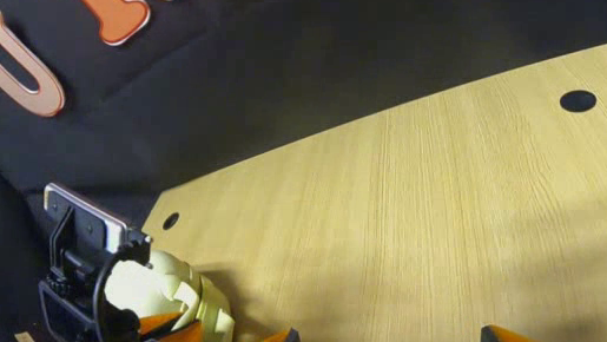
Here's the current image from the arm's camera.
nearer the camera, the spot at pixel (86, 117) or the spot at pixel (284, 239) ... the spot at pixel (284, 239)
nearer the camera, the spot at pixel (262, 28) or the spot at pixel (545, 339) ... the spot at pixel (545, 339)
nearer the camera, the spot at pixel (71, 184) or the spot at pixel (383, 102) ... the spot at pixel (383, 102)
